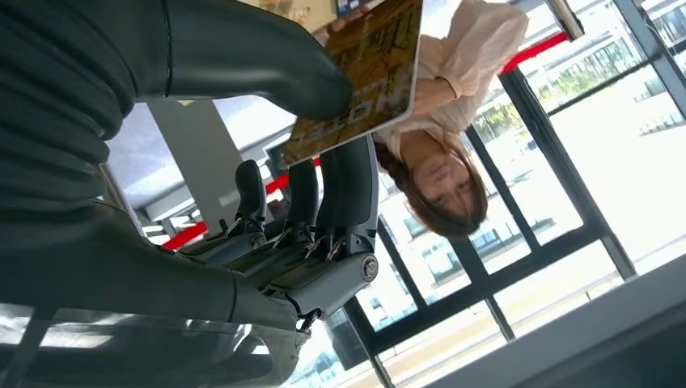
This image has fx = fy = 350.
How far away from the viewer does pixel 491,267 sit?
Answer:
10.8 feet.
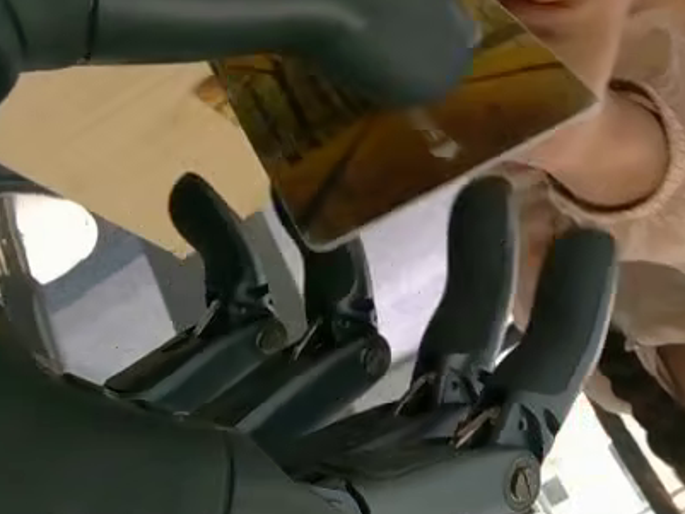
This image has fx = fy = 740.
How far away from the viewer does pixel 35,222 sit?
Answer:
5.1 feet.
